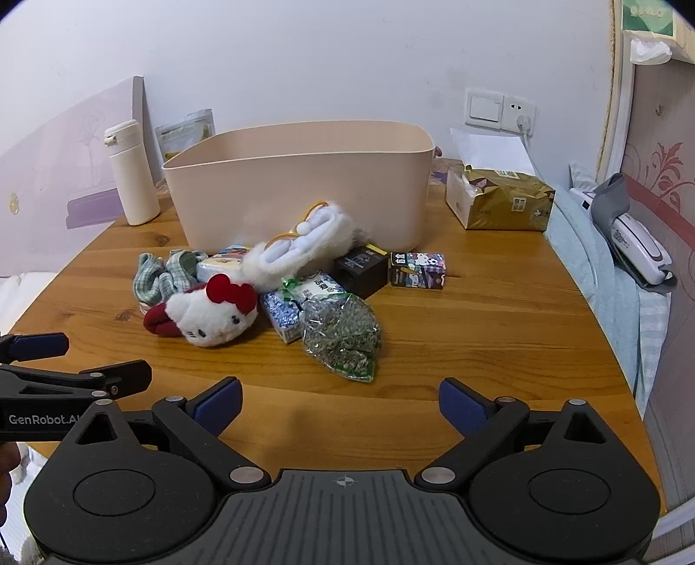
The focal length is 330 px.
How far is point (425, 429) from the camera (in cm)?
19.2
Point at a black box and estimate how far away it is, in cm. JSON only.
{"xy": [361, 270], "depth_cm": 27.2}
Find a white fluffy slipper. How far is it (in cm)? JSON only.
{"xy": [304, 252], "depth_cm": 25.4}
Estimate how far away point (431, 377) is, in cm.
22.3
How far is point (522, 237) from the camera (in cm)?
37.9
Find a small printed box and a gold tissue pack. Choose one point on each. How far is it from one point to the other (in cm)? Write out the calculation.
Small printed box: pixel (417, 270), depth: about 29.0 cm
Gold tissue pack: pixel (504, 200), depth: about 35.8 cm
Gap in the image plane: about 16.7 cm
Depth gap = 35.8 - 29.0 = 6.8 cm
Total distance = sqrt(gap in the image plane^2 + depth gap^2) = sqrt(16.7^2 + 6.8^2) = 18.0 cm
